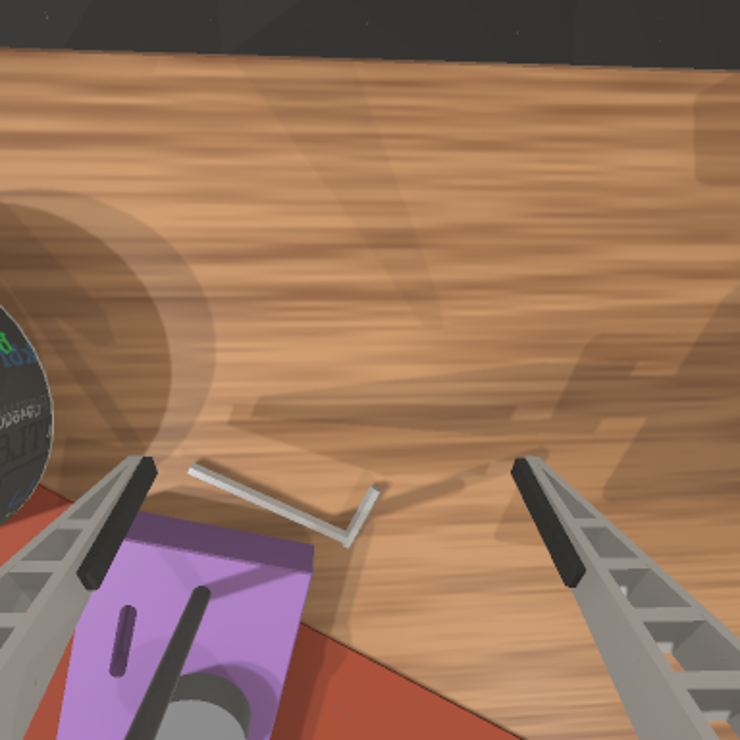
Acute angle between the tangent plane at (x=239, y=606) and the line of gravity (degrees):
90
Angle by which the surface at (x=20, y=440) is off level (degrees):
90
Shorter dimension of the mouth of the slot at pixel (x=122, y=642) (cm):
0.5
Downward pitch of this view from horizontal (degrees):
79
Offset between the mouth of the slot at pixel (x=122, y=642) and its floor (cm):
0.7
